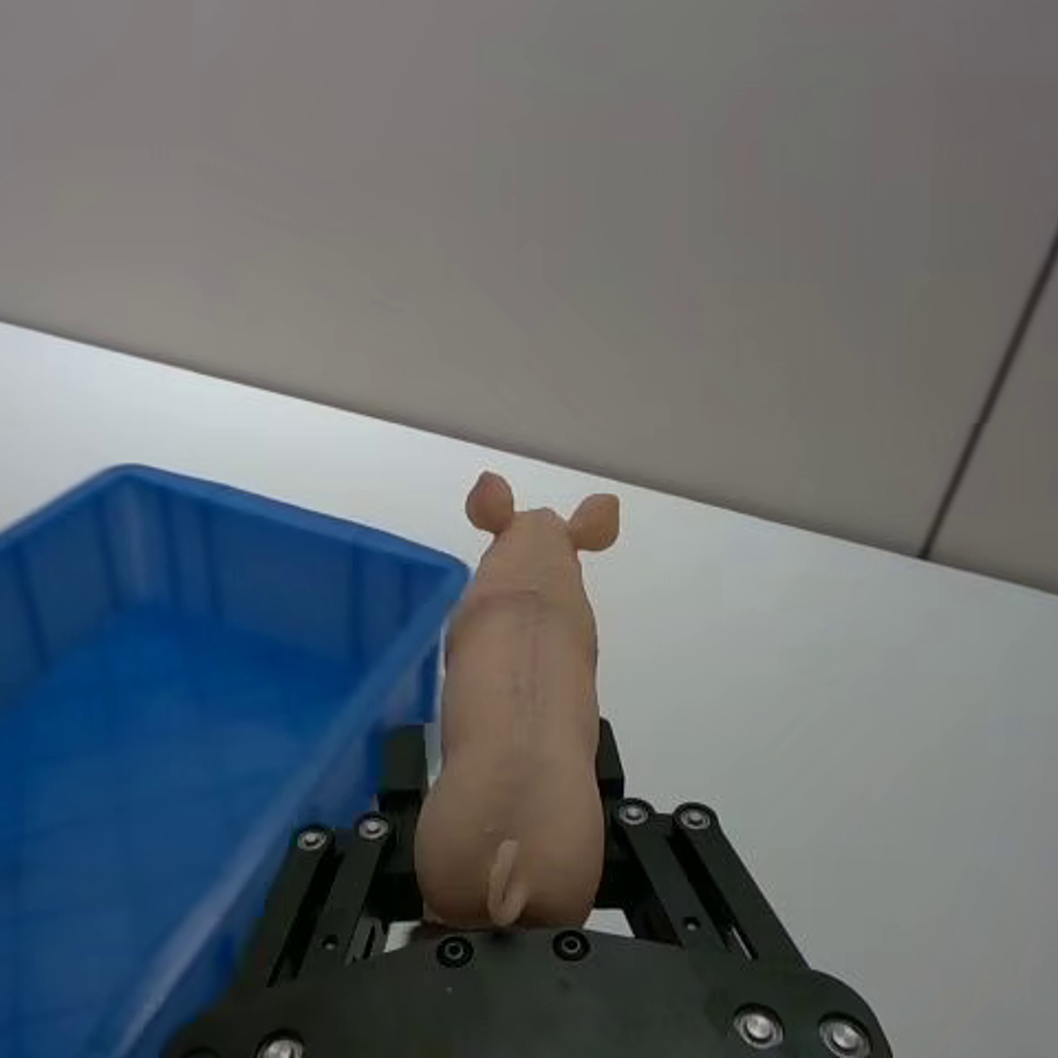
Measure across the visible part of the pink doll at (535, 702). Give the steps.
True size ≈ 2.7 cm
Edge pixels: (441, 698), (598, 705)
Apparent size = √((598 - 441)² + (705 - 698)²) = 157 px
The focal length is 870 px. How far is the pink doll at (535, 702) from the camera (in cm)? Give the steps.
Distance = focal length · true size / apparent size = 870 · 2.7 / 157 = 15.0 cm
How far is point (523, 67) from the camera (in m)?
0.49
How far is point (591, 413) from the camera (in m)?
0.57
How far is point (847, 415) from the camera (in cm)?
50.8
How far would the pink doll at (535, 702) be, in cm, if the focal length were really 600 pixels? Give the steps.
Distance = focal length · true size / apparent size = 600 · 2.7 / 157 = 10.3 cm
